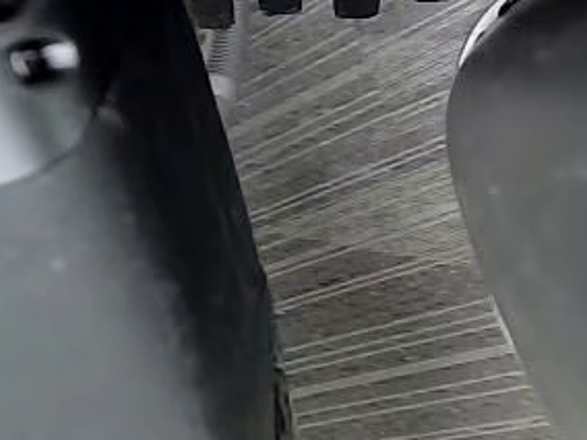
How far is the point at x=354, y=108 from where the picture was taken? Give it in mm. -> 695 millimeters
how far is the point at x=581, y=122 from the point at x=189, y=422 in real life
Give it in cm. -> 7.8 centimeters
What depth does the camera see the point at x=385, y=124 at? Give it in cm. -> 68.7 centimeters
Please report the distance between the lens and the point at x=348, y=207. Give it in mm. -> 738 millimeters
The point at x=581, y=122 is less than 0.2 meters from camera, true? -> yes
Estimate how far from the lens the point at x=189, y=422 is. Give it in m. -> 0.068 meters
